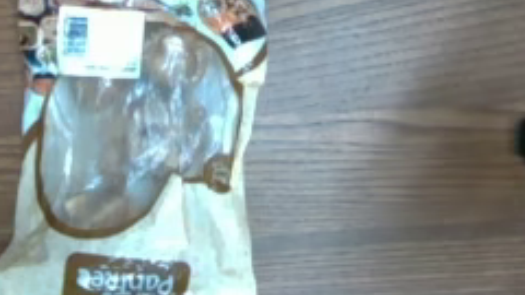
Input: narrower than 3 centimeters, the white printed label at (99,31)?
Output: no
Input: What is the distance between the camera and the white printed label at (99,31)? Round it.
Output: 41 centimeters
